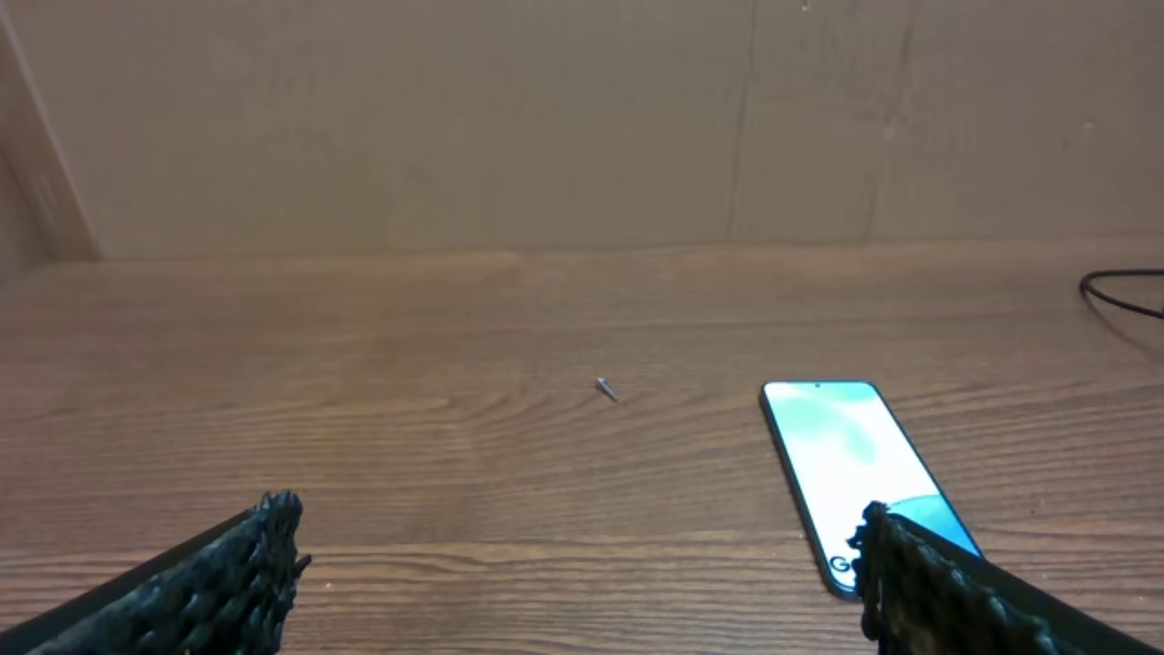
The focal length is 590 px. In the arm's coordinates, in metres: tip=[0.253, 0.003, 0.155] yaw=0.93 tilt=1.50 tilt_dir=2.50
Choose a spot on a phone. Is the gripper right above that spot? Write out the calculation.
Phone: at (855, 464)
Spot straight below the gripper: below the image
Offset right in the image ~ 0.150 m
Offset up in the image ~ 0.180 m
Image right, in the arm's axes = (cos(yaw), sin(yaw)) = (cos(0.93), sin(0.93)) = (0.598, 0.802)
Image up, in the arm's axes = (-sin(yaw), cos(yaw)) = (-0.802, 0.598)
Move = offset right * image right + offset up * image up = 0.150 * (0.598, 0.802) + 0.180 * (-0.802, 0.598) = (-0.055, 0.228) m
New position = tip + move = (0.253, 0.003) + (-0.055, 0.228) = (0.198, 0.231) m
Length of the move = sqrt((-0.055)**2 + 0.228**2) = 0.235 m
Lined up (within 0.02 m)? 0.235 >= 0.02, so no
